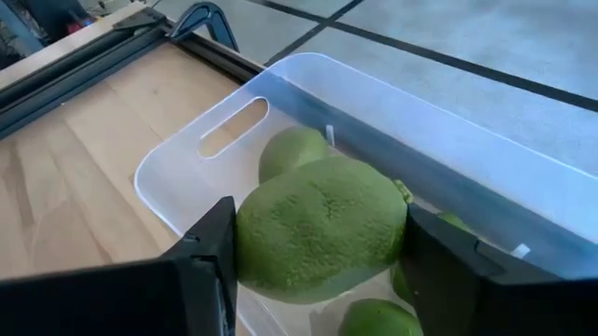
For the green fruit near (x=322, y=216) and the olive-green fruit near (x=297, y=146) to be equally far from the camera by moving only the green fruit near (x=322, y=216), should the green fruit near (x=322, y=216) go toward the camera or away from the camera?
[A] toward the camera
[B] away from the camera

[B] away from the camera

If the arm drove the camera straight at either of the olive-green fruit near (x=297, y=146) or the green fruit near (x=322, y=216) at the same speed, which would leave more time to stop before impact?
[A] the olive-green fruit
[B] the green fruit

[A] the olive-green fruit

